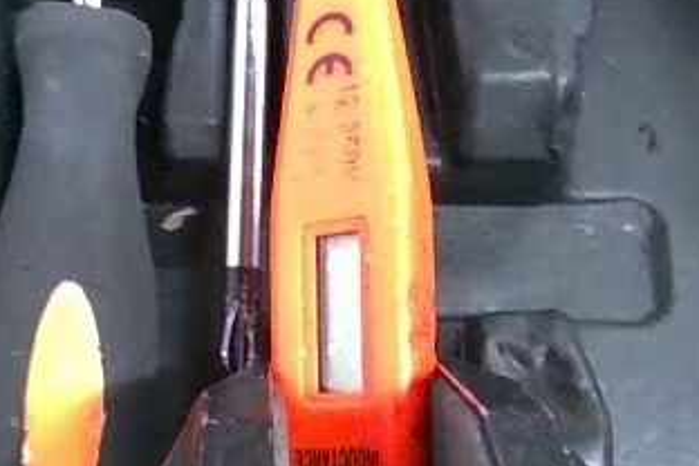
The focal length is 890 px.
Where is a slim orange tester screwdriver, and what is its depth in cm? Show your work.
Position in the image: (348, 256)
Edge pixels: (272, 282), (433, 278)
Size in pixels = √((433 − 272)² + (282 − 278)²) = 161 px
Actual size ≈ 1.8 cm
Depth = focal length × actual size ÷ size in pixels = 890 × 1.8 ÷ 161 = 10.0 cm
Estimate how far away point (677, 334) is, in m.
0.13
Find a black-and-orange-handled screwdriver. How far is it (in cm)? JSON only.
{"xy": [59, 411], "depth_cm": 10.3}
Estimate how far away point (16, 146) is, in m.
0.12
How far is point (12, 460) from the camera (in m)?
0.10
